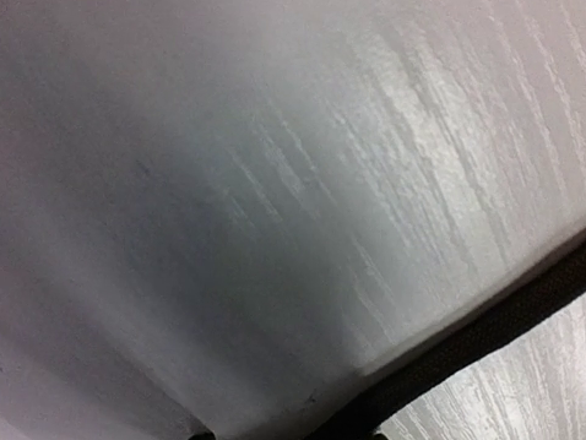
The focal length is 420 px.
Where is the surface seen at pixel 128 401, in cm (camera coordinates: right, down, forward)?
(-3.7, 4.0, 8.1)

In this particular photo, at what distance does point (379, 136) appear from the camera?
0.06 metres

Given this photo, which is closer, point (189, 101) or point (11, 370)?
point (189, 101)

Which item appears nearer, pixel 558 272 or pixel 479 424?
pixel 558 272

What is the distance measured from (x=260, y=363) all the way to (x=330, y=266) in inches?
0.99

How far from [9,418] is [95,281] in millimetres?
66

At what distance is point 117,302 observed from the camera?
68 mm

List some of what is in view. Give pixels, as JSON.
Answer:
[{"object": "lace", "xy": [487, 326]}]

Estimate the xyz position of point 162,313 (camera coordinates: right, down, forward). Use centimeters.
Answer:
(-2.3, 1.6, 6.9)

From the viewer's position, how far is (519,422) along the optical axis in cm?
9.2

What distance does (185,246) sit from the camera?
0.06 metres

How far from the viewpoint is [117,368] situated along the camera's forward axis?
0.249 ft

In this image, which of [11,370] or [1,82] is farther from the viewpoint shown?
[11,370]

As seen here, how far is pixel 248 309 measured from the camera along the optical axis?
2.71 inches

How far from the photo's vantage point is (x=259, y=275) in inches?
2.58

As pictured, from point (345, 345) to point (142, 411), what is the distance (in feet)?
0.16

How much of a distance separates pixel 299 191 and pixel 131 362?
48mm

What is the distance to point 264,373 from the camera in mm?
77
